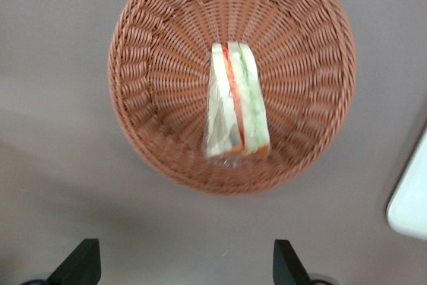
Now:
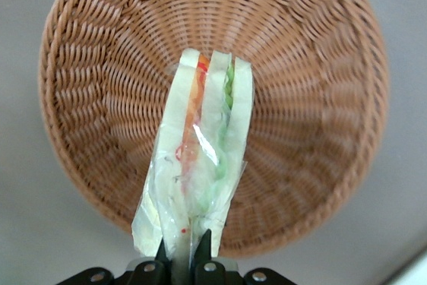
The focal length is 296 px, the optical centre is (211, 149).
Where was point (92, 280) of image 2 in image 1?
on the gripper
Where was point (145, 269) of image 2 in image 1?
on the gripper
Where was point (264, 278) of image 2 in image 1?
on the gripper
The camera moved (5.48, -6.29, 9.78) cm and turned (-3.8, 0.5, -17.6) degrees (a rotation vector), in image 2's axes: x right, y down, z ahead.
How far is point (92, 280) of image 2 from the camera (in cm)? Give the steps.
Match in image 1: it moves with the camera, so can't triangulate
Estimated depth ≈ 10.6 cm
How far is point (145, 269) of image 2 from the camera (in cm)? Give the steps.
Match in image 1: it moves with the camera, so can't triangulate
Estimated depth ≈ 11.5 cm
